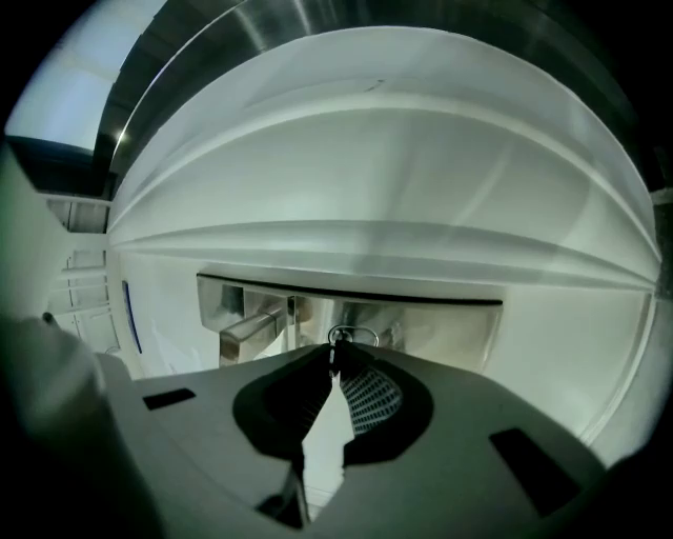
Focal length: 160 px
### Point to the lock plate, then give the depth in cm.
(447, 328), 10 centimetres

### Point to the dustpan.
This photo doesn't show any dustpan.

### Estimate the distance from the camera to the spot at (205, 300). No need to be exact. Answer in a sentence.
The depth of the spot at (205, 300) is 16 centimetres.

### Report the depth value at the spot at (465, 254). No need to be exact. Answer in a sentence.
The spot at (465, 254) sits 7 centimetres from the camera.

